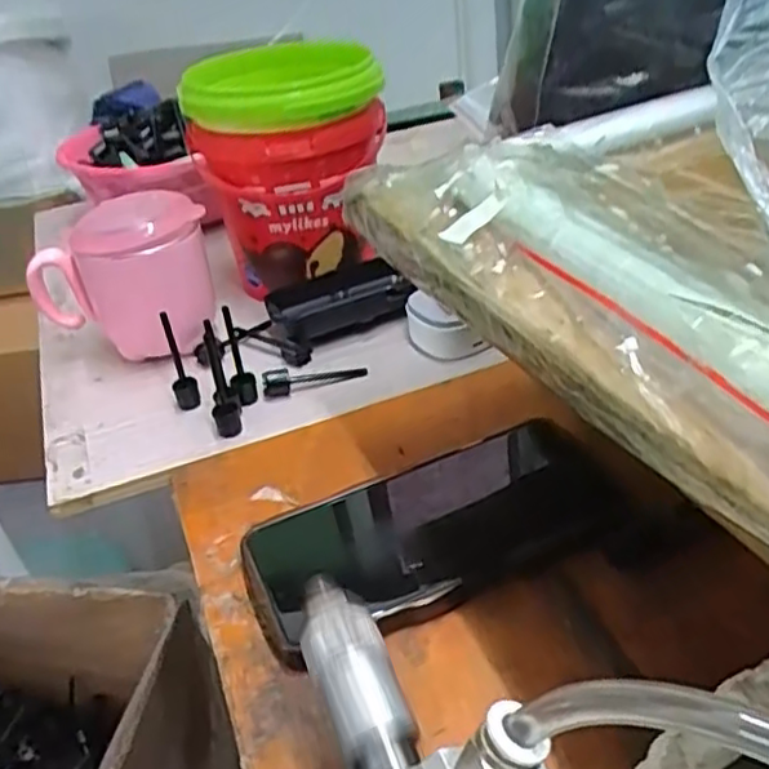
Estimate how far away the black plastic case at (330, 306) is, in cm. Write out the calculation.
Edges: (271, 324), (406, 280)
Actual size ~ 9.9 cm
Size in pixels = sqrt((406 - 271)**2 + (324 - 280)**2) = 142 px
Focal length ~ 780 px
Distance from the camera = focal length * actual size / size in pixels = 780 * 9.9 / 142 = 54.4 cm
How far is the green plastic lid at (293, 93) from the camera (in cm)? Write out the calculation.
Edges: (179, 103), (382, 71)
Actual size ~ 13.7 cm
Size in pixels = sqrt((382 - 179)**2 + (103 - 71)**2) = 206 px
Distance from the camera = focal length * actual size / size in pixels = 780 * 13.7 / 206 = 51.9 cm
